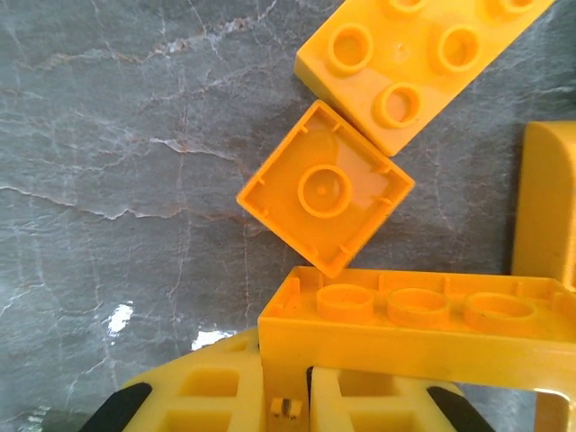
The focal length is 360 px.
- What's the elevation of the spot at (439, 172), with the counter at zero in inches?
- 0.0 inches
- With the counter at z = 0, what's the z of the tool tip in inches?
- 0.6 inches
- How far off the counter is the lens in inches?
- 3.9 inches
